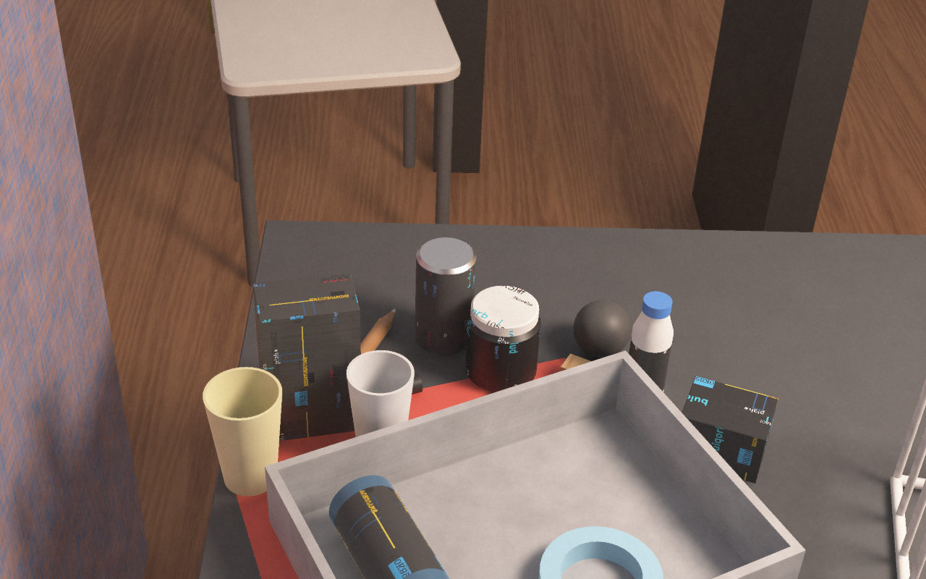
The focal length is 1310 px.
(1) How far is the box @ (309,349) from me, looking through this camera (meters)?
Solution: 1.30 m
(2) What is the distance between the camera and the spot at pixel (661,141) (meters)?
Solution: 3.11 m
(3) In this picture, how far from the camera is the ball @ (602,328) (meters)?
Solution: 1.44 m
(4) How far into the scene is the can @ (443,294), counting from the camera (meters)?
Solution: 1.42 m
(5) Report the depth value at the spot at pixel (224,319). I need it in meters.
Solution: 2.54 m
(6) Which is closer: the spot at pixel (306,468), the spot at pixel (901,6)?
Solution: the spot at pixel (306,468)
